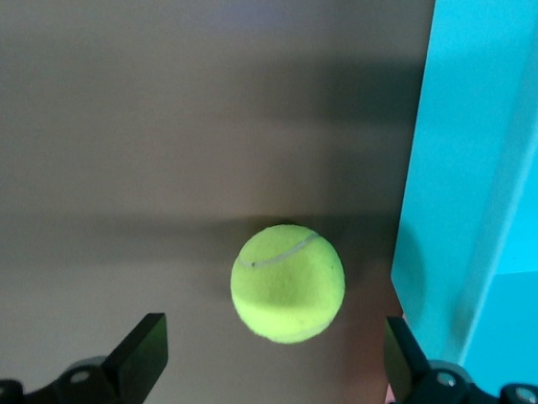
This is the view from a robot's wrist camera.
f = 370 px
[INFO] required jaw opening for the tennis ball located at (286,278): 6.4cm
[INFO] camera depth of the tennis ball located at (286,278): 19.8cm
